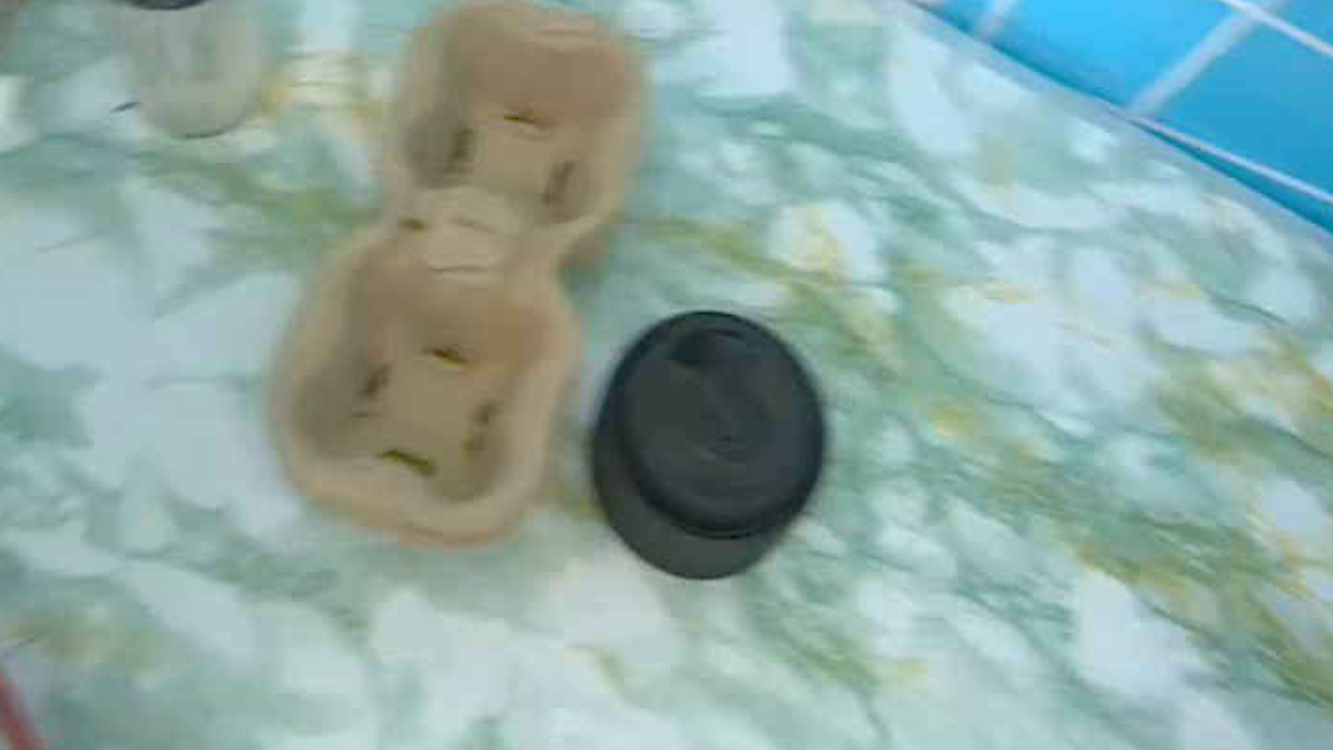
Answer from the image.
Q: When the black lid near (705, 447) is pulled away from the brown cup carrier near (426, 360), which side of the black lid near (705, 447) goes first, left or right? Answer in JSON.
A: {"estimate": "right"}
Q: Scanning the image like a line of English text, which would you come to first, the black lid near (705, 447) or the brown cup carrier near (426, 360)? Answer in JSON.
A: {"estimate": "the brown cup carrier"}
